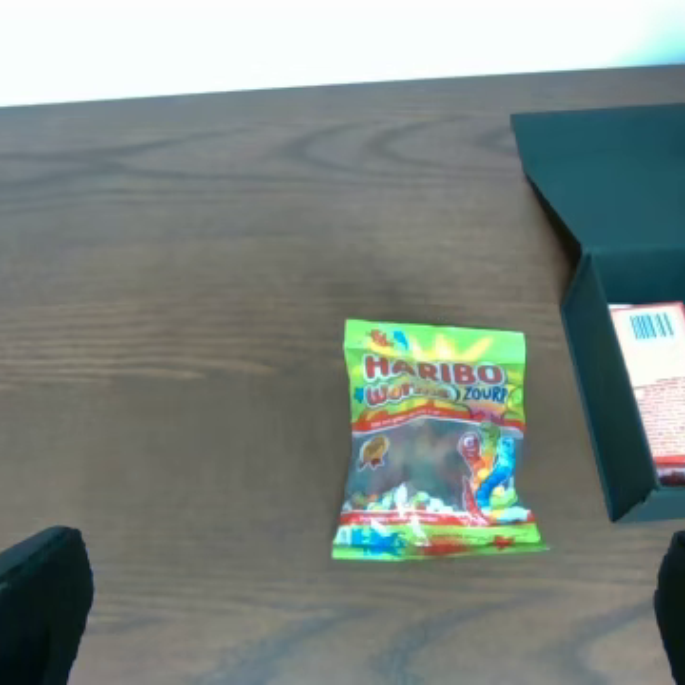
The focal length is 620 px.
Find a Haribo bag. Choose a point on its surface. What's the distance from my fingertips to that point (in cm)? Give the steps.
Where the fingertips would meet: at (361, 561), depth ≈ 9.5 cm
Haribo bag: at (432, 505), depth ≈ 41.4 cm
Ahead = object depth - fingertip depth = 41.4 - 9.5 = 31.9 cm
Right of the fingertips ≈ 4.5 cm
Down from the fingertips ≈ 7.5 cm
Total distance = √(ahead² + right² + down²) = √(31.9² + 4.5² + 7.5²) = 33.1 cm
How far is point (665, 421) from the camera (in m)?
0.41
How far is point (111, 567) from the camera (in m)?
0.43
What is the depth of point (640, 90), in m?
0.64
